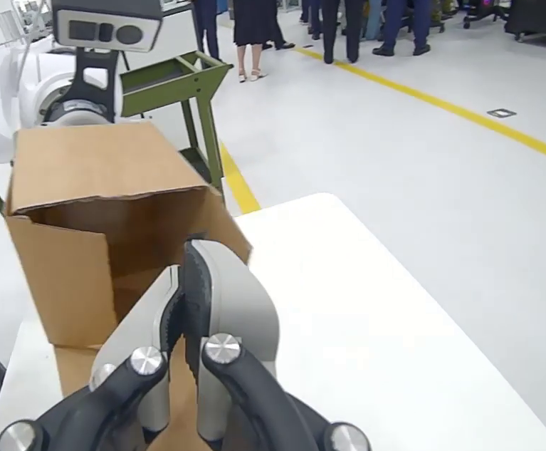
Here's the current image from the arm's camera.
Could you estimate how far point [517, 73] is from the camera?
2.57 m

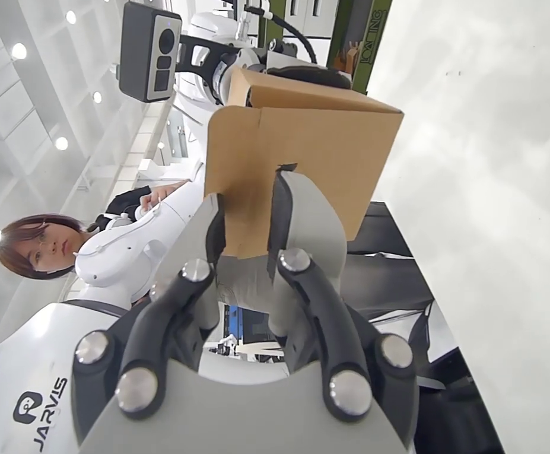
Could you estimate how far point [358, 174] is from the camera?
0.16 m

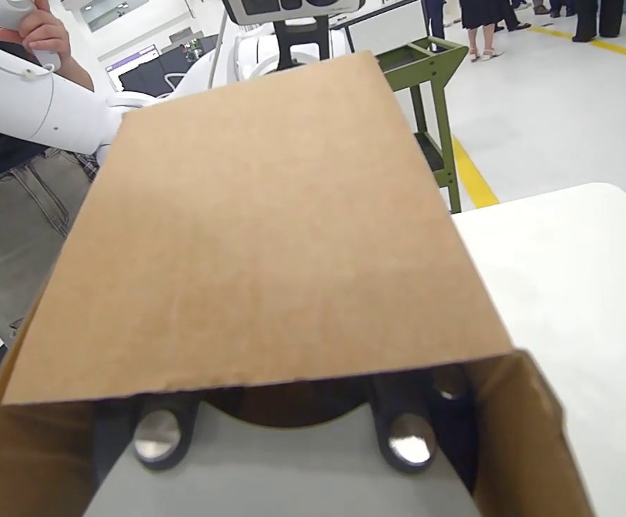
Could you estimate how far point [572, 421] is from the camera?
0.31 m

